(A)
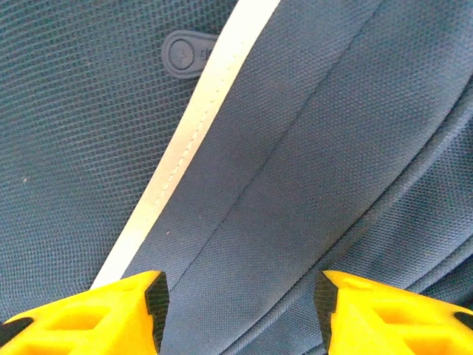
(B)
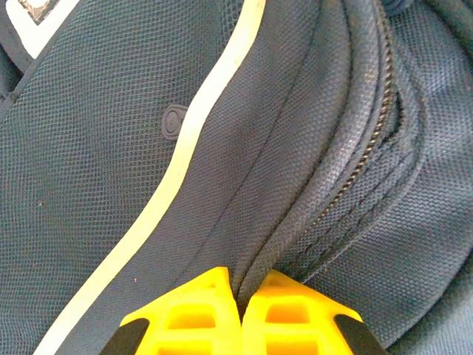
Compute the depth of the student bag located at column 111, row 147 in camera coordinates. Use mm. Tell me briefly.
Roughly 122 mm from the viewpoint.
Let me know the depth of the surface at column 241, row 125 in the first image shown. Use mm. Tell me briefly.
It's about 88 mm away.
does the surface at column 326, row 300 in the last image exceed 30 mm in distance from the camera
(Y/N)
Y.
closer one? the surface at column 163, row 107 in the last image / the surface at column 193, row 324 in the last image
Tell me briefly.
The surface at column 193, row 324 in the last image is nearer the lens.
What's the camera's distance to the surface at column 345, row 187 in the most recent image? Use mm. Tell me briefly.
Roughly 70 mm from the viewpoint.
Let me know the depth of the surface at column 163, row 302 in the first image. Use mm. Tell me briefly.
90 mm or so.
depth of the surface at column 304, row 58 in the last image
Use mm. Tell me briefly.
Estimated at 78 mm.
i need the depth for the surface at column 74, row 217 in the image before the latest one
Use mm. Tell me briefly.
110 mm, roughly.
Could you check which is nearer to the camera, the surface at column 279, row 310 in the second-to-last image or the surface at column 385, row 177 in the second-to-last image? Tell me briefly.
The surface at column 385, row 177 in the second-to-last image, it seems.
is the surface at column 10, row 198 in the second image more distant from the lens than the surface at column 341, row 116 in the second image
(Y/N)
Y.
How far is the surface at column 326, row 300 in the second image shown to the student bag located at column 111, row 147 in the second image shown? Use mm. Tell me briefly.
~101 mm
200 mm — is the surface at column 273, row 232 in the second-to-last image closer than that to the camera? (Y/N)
Y.
